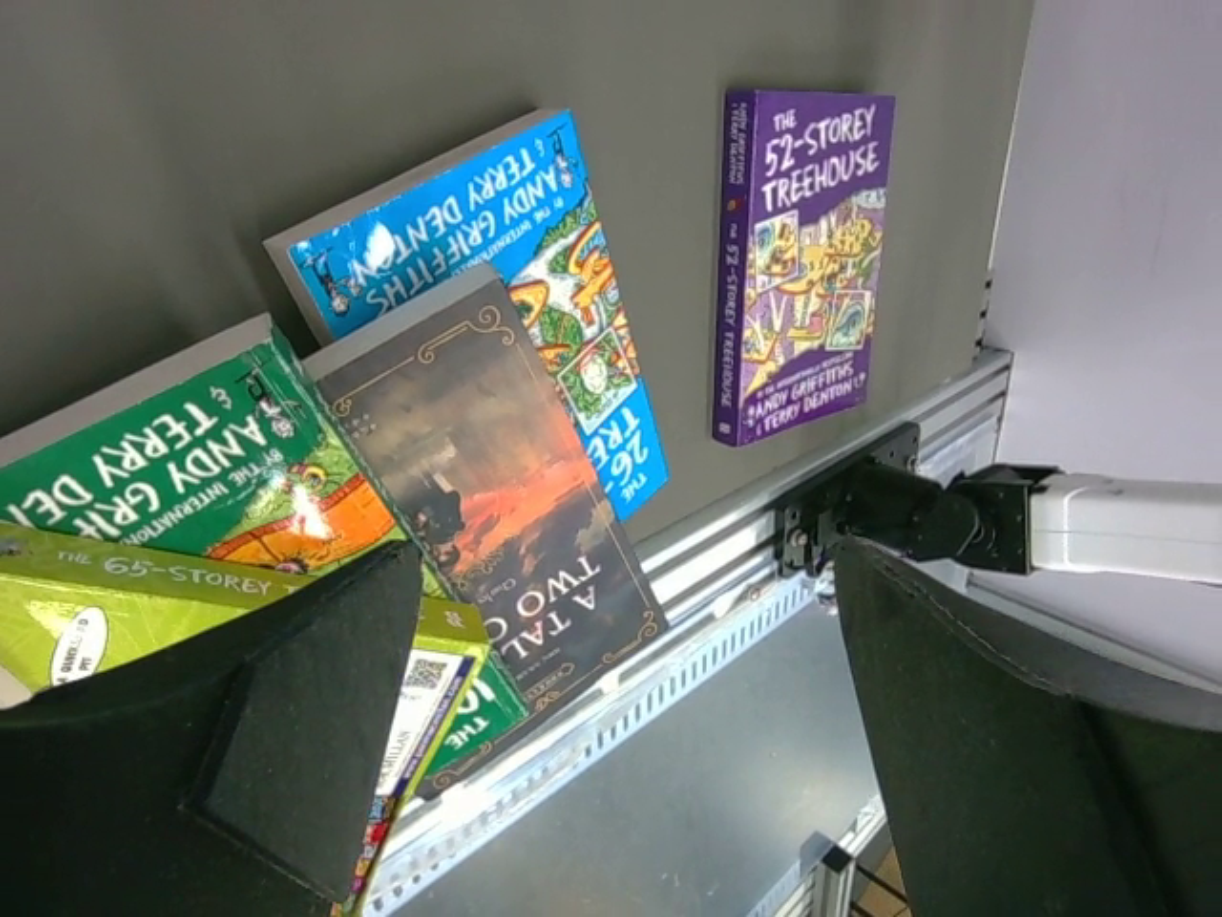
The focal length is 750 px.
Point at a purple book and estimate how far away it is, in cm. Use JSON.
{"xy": [808, 153], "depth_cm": 41.3}
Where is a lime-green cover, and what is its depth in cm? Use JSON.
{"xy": [90, 606], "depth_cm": 19.5}
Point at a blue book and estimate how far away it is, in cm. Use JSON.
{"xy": [506, 201], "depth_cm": 28.8}
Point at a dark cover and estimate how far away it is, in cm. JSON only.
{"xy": [451, 411], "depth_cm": 26.8}
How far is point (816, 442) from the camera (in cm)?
55.3
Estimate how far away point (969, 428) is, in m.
0.76
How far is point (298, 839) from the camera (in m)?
0.10
